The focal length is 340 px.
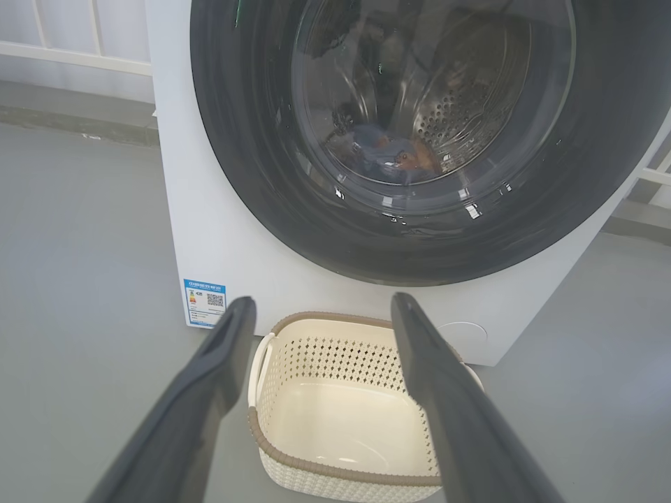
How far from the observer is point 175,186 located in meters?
0.437

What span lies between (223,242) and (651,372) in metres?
0.906

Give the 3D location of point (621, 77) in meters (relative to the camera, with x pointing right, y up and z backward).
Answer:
(0.272, 0.165, -0.317)

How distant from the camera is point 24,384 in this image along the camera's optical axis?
48.9cm

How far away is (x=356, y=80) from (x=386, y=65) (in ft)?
0.123

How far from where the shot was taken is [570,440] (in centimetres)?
56.5

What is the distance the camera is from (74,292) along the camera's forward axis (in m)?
0.632

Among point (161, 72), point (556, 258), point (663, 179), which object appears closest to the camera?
point (161, 72)

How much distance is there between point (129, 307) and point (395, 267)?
1.632 ft

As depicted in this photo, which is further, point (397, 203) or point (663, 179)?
point (663, 179)

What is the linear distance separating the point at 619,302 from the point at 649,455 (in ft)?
1.531

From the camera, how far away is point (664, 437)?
1.967 feet

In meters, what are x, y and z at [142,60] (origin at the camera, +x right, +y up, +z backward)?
(-0.604, 0.598, -1.043)

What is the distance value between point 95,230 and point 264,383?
60.4 cm

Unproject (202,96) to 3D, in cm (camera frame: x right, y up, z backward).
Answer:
(-13.8, 16.0, -35.1)

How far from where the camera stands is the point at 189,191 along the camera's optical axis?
0.440 metres

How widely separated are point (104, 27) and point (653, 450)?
1.651 m

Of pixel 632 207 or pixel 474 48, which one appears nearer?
pixel 474 48

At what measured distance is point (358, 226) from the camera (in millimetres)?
431

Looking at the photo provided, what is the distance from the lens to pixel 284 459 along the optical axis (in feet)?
1.159

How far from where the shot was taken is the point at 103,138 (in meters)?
1.141

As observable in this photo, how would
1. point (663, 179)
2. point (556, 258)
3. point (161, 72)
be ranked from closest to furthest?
point (161, 72) → point (556, 258) → point (663, 179)

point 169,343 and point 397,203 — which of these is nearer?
point 397,203
